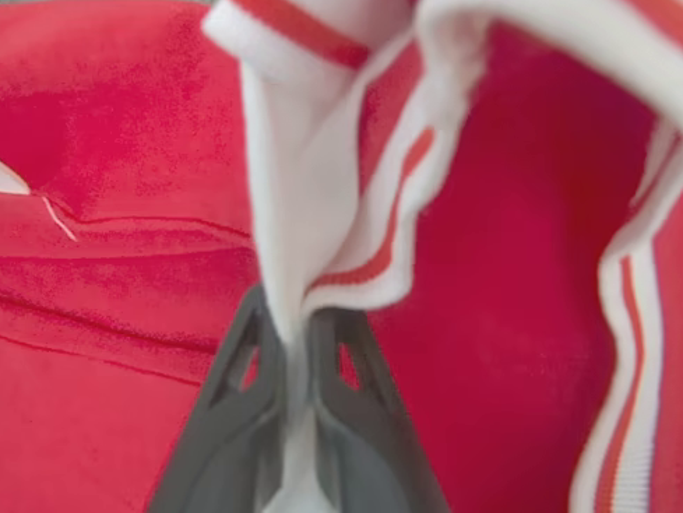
From this vantage point, how far off is point (211, 295) (cm)? Round it. Leave out the unit.

18

Point (66, 140) — depth (cm)? Round it. Leave out the unit.

17

What's the camera's distance to point (123, 185) (cm)? Round it. Leave out the unit.

17

From the camera, how far is point (192, 129) (cm)? Round it. Leave out the unit.

17

Compute the depth of point (66, 425) in camera coordinates. Report lengths in cm. Round it. Leave out the unit.

18

